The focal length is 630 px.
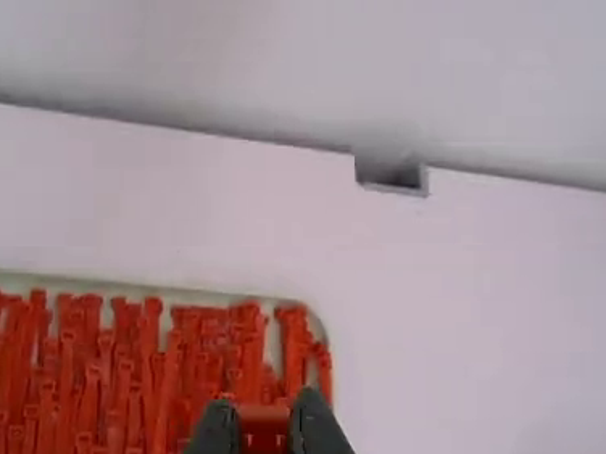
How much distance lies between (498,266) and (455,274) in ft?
0.142

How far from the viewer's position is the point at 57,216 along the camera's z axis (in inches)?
16.44

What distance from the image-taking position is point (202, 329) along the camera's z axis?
0.409m

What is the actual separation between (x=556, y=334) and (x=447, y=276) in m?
0.100

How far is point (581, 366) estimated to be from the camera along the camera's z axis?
50.8 cm

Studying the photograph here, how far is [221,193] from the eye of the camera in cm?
46.8

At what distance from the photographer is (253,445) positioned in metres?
0.084

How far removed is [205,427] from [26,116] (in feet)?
1.384

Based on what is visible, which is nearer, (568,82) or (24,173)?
(24,173)

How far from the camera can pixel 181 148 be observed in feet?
1.555

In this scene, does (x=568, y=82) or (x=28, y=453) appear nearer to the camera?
(x=28, y=453)

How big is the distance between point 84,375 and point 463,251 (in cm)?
30.7

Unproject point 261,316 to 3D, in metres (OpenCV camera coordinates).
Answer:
(-0.028, 0.059, 0.418)

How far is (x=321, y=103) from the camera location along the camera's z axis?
1.630 feet

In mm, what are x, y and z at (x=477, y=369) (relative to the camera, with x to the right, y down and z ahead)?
(128, 105, 477)

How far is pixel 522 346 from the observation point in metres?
0.499

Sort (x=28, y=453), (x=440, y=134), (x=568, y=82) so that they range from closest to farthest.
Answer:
(x=28, y=453), (x=568, y=82), (x=440, y=134)

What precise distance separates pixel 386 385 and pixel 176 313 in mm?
154

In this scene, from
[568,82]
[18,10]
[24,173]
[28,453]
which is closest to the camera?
[28,453]

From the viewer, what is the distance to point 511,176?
1.998ft

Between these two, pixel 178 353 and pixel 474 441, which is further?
pixel 474 441

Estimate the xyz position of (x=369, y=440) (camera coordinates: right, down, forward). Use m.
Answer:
(0.044, 0.141, 0.426)

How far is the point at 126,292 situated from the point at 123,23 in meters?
0.180
